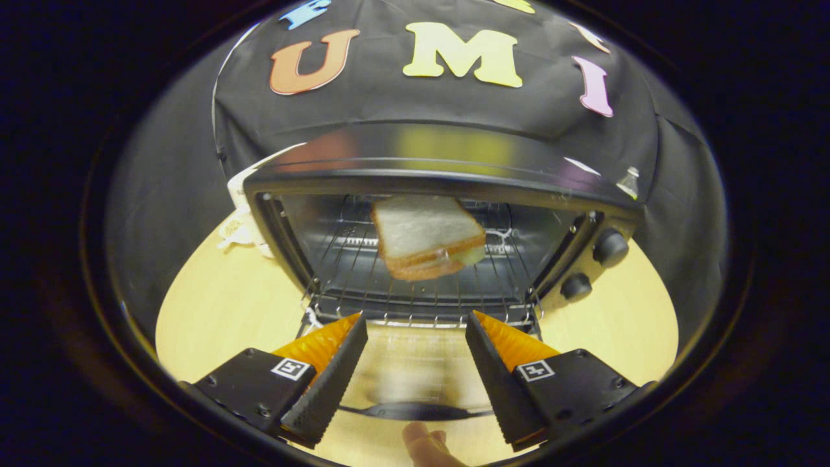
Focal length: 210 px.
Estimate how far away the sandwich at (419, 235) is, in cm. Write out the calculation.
True span ≈ 10.6 cm
Edges: (379, 244), (480, 224)
Span in the image = √((480 − 379)² + (244 − 224)²) = 103 px
Depth = focal length × true span / span in the image = 210 × 10.6 / 103 = 21.6 cm
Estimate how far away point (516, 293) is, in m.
0.23
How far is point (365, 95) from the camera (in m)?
0.46
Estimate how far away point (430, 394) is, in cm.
16.1
